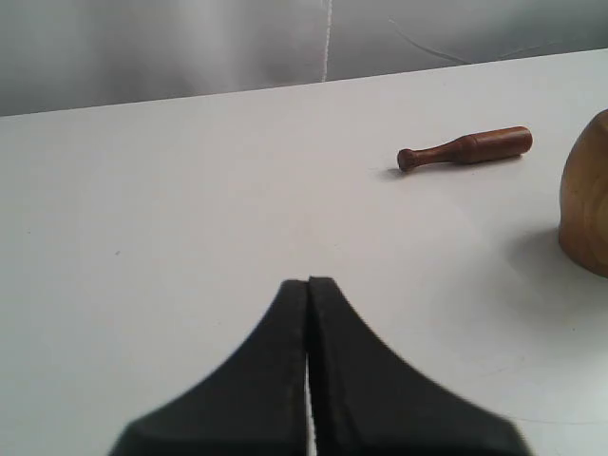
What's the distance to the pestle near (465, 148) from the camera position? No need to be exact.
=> Approximately 44 centimetres.
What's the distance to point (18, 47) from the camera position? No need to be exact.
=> Approximately 62 centimetres.
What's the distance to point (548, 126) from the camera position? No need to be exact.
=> Approximately 51 centimetres.
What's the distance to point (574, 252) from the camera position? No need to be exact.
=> Approximately 36 centimetres.
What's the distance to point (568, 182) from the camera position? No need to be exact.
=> Approximately 34 centimetres.
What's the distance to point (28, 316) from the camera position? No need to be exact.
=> Approximately 40 centimetres.
